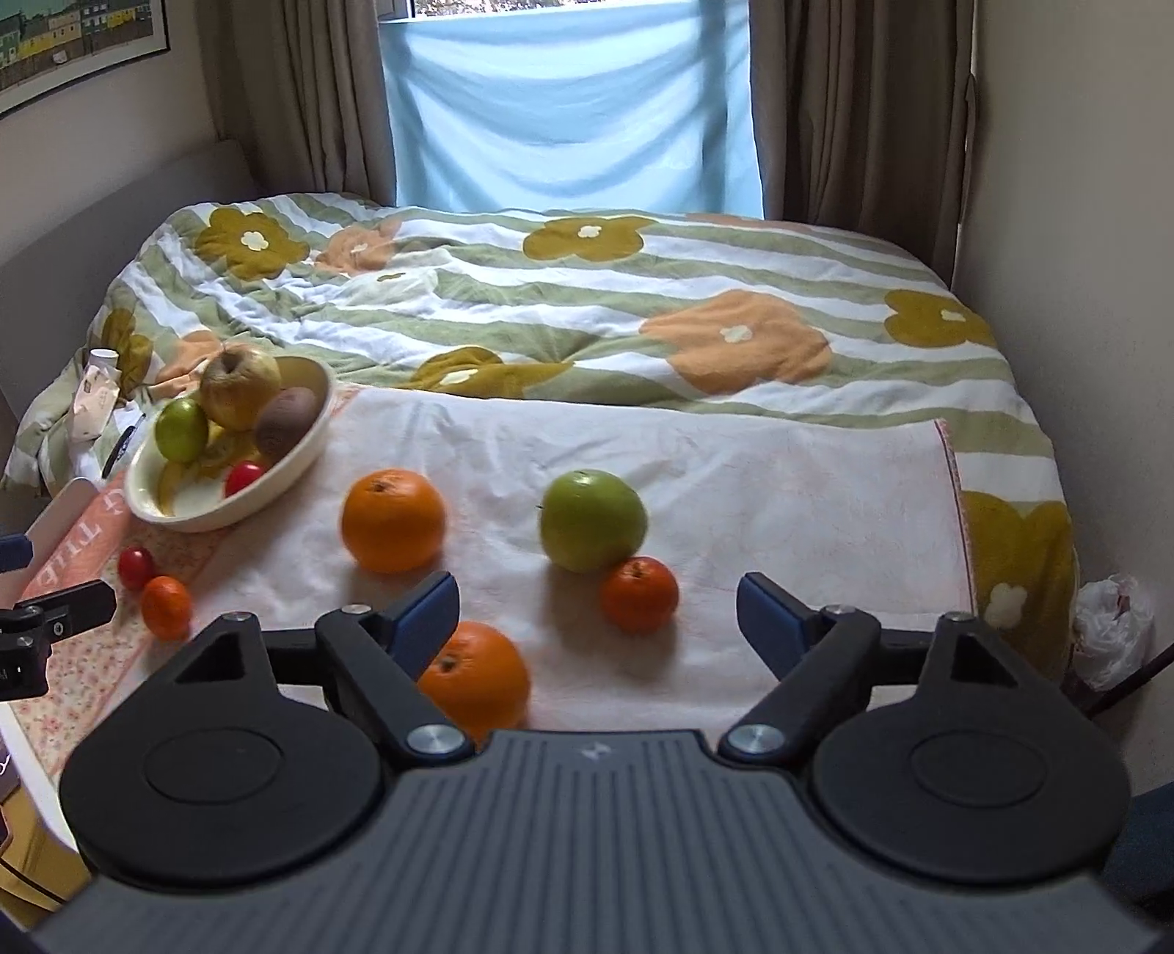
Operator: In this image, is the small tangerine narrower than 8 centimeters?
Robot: Yes
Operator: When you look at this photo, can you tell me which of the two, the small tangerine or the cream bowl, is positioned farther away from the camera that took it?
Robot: The cream bowl
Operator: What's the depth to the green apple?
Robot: 25.7 centimeters
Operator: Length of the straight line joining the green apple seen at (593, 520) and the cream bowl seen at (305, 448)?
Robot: 20.7 centimeters
